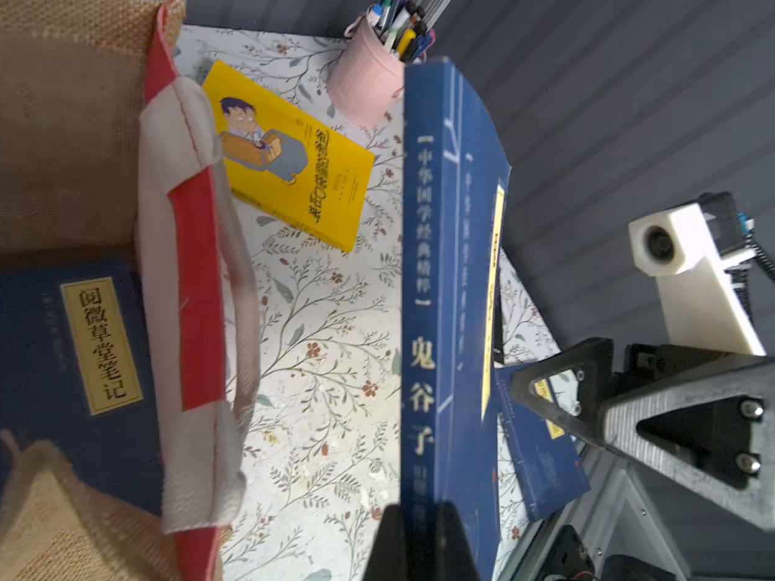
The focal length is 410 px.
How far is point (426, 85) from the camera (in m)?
0.079
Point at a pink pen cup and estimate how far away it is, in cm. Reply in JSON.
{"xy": [364, 85], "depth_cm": 55.7}
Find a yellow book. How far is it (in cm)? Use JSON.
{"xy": [299, 170], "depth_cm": 49.2}
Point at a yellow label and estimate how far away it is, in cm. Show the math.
Position in the image: (90, 298)
Edge pixels: (87, 280), (117, 407)
Apparent size = √((117 - 87)² + (407 - 280)²) = 130 px
True size ≈ 9.2 cm
Depth = focal length · true size / apparent size = 410 · 9.2 / 130 = 29.0 cm
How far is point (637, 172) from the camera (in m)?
0.573
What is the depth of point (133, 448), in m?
0.288
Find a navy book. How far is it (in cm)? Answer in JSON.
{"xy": [20, 352], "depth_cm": 27.4}
